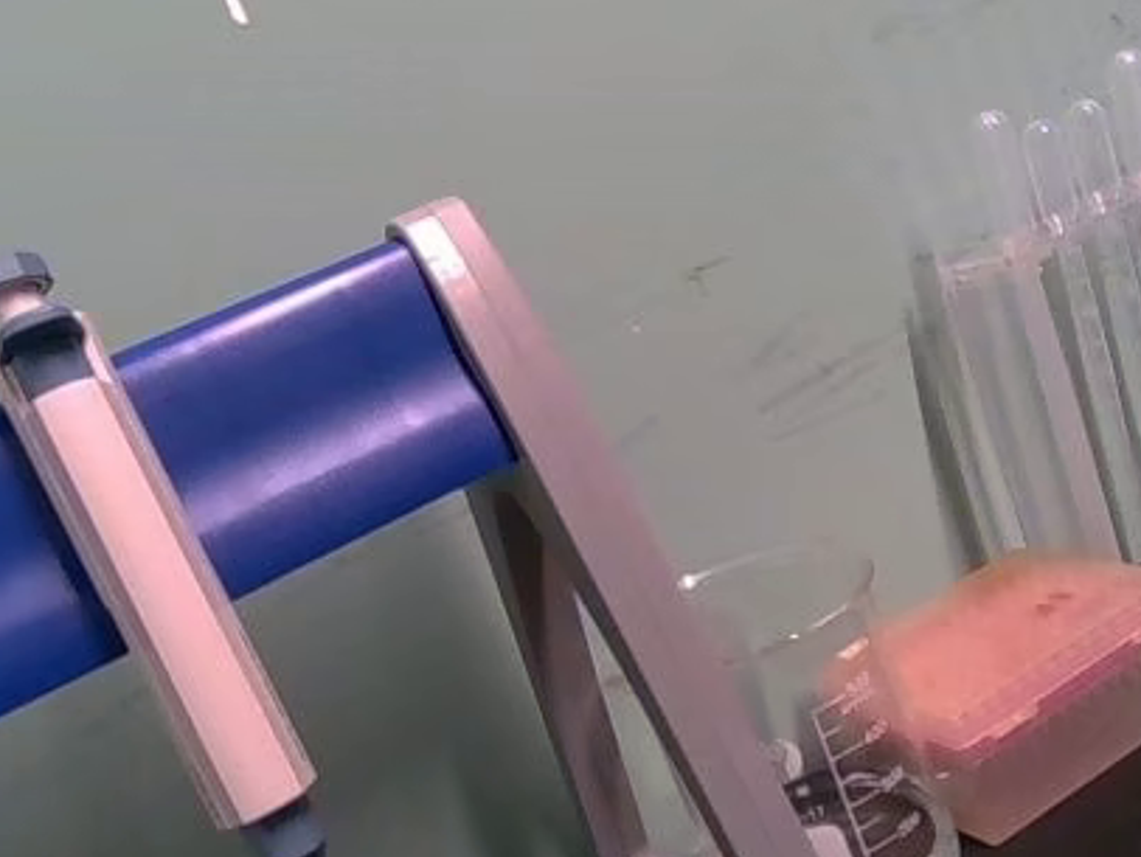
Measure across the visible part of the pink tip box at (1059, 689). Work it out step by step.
Physical size ≈ 9.9 cm
Edges: (981, 568), (1109, 766)
Size in pixels = √((1109 − 981)² + (766 − 568)²) = 236 px
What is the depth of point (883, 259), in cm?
50.7
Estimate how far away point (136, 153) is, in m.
0.392
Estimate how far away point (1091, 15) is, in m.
0.541
